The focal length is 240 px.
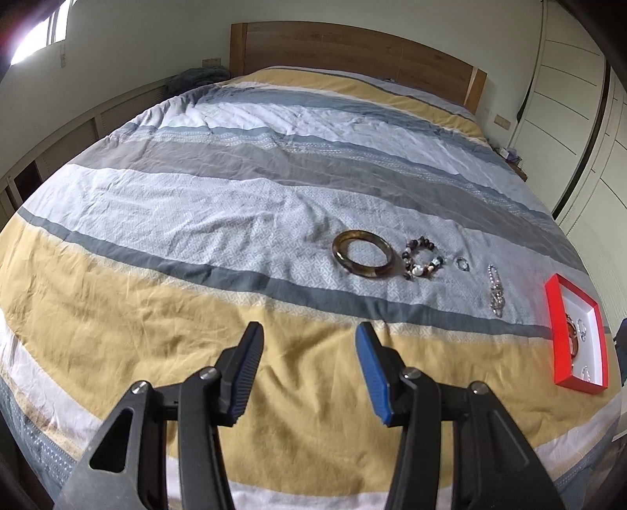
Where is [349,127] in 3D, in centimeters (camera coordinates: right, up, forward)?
(11.8, 41.1, 63.5)

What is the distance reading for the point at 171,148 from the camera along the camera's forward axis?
0.438 m

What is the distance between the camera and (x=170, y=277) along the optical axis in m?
0.228

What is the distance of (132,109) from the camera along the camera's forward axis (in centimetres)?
99.1

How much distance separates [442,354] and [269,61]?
188.7 centimetres

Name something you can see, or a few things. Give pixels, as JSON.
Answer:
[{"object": "red-rimmed white tray", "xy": [560, 333]}, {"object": "beaded bracelet", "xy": [422, 262]}, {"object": "brown bangle", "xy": [363, 254]}, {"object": "small ring", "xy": [461, 264]}, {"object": "silver chain", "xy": [496, 290]}]

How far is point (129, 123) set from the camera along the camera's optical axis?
525mm

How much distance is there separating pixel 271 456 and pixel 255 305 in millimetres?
137

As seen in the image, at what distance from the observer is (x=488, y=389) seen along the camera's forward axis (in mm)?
60

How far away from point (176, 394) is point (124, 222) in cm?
32.3

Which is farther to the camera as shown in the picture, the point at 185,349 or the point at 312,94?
the point at 312,94

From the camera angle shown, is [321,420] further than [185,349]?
No

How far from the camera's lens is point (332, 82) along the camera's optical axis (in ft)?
3.371

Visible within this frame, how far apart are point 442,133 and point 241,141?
2.932 ft

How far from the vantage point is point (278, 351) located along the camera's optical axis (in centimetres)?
19.5

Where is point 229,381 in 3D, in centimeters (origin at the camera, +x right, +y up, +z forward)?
(-2.8, -4.0, 7.2)

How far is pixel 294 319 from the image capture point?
218 millimetres

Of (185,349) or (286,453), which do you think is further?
(185,349)
